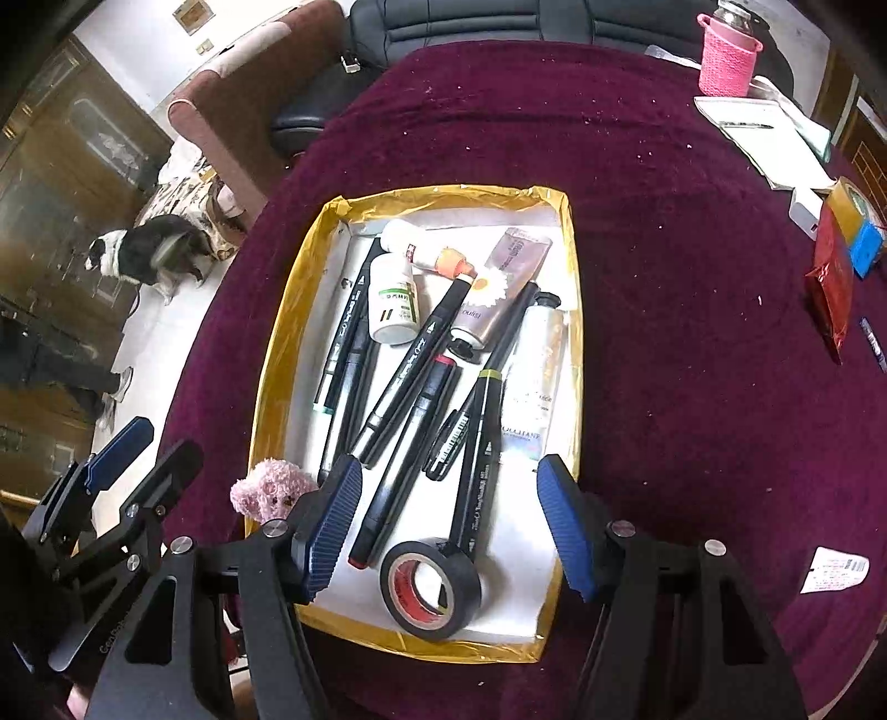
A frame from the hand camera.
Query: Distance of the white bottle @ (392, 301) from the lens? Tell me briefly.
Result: In camera coordinates, the white bottle @ (392, 301) has a depth of 199 millimeters.
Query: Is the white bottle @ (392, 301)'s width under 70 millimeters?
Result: Yes
